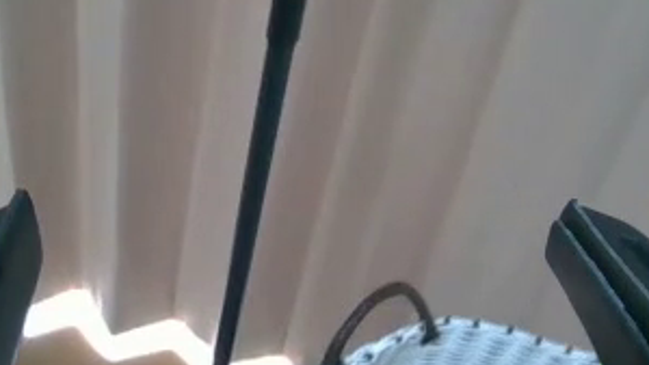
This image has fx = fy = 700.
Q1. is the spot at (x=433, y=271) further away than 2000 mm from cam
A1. no

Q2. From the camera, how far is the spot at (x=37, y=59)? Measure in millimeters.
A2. 960 mm

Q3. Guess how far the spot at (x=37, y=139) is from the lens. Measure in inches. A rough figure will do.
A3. 40 in

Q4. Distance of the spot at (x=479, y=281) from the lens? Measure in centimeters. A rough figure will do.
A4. 115 cm

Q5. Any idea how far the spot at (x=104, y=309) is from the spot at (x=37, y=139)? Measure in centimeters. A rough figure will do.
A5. 32 cm

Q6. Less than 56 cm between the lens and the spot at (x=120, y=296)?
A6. no

